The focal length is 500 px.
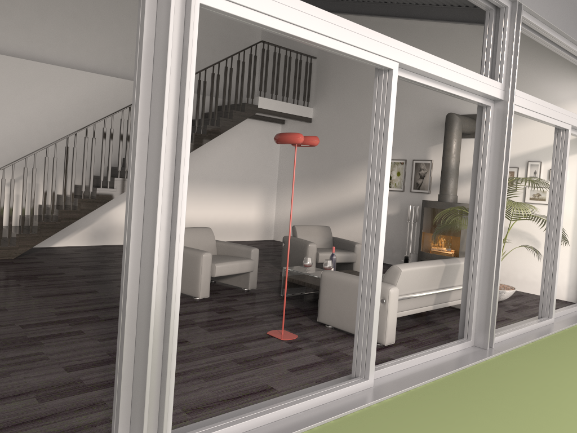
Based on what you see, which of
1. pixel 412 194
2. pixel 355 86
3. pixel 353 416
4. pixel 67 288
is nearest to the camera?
pixel 353 416

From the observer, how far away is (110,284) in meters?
5.95

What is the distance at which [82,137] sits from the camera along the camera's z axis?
8571 millimetres

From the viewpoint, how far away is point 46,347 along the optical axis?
3760 millimetres

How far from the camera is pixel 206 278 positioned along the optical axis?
18.0ft

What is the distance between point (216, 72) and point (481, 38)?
587cm

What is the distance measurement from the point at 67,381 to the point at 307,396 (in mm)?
1529

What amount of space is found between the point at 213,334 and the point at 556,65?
6.13 metres

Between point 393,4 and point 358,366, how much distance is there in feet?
25.1

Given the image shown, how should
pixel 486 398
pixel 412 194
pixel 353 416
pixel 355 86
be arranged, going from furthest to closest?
pixel 355 86 → pixel 412 194 → pixel 486 398 → pixel 353 416

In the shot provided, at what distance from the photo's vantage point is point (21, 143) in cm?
794

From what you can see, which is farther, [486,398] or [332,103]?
[332,103]

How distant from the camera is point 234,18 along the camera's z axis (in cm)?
249

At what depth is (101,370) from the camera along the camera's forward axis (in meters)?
3.39

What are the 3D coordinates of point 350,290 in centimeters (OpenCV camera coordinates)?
(56, 86, 457)

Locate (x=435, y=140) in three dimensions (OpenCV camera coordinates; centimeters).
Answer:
(252, -98, 856)

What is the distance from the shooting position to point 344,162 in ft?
33.1

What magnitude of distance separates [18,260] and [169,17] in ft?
20.0

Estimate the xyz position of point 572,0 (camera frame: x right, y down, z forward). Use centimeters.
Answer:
(291, -201, 512)

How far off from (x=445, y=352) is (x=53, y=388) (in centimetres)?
298

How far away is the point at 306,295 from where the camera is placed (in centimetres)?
611

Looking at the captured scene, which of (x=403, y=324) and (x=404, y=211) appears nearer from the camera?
(x=403, y=324)

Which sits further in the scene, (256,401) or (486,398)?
(486,398)
